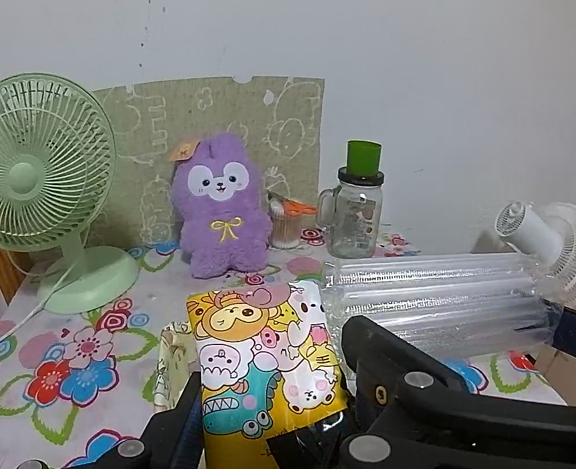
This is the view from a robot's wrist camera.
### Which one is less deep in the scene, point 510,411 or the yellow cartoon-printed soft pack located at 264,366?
point 510,411

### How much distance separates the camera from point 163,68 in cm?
49.9

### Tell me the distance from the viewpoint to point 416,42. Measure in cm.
58.2

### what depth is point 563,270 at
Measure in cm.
59.9

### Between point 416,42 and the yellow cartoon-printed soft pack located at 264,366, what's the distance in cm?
68.4

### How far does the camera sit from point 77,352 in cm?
35.4

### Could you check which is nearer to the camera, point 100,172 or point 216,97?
point 100,172

